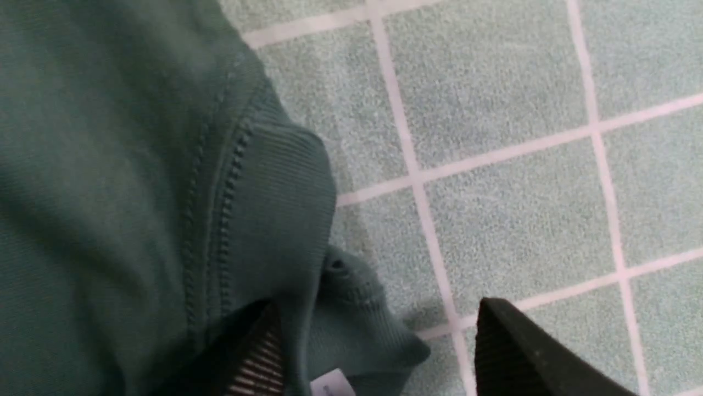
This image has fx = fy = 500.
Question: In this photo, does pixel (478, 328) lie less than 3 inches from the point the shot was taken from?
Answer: no

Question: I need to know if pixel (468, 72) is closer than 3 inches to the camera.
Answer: no

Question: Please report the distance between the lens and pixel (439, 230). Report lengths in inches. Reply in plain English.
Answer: Pixel (439, 230) has a depth from the camera of 4.8 inches.

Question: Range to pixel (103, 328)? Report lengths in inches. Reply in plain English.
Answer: From where the picture was taken, pixel (103, 328) is about 4.1 inches away.

